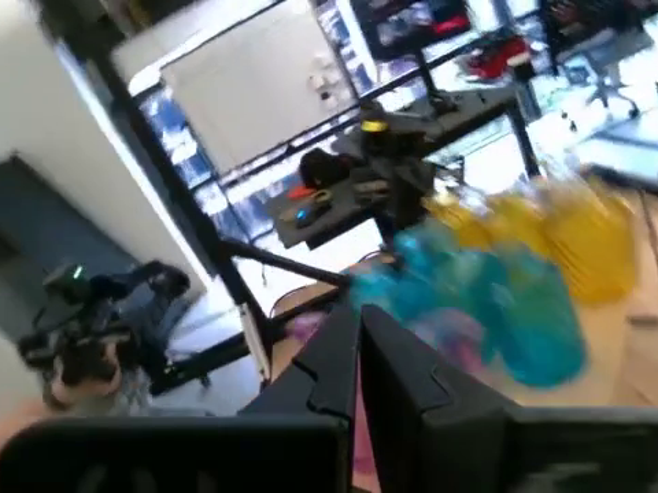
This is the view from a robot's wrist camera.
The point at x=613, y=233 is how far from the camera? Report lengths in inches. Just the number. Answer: 14.7
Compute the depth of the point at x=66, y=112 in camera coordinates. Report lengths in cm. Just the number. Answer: 315.7
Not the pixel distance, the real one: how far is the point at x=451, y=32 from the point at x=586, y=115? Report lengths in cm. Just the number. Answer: 285.6
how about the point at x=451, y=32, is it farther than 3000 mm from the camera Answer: No.
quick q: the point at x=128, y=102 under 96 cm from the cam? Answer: Yes.
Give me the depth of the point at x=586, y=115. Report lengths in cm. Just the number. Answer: 350.3
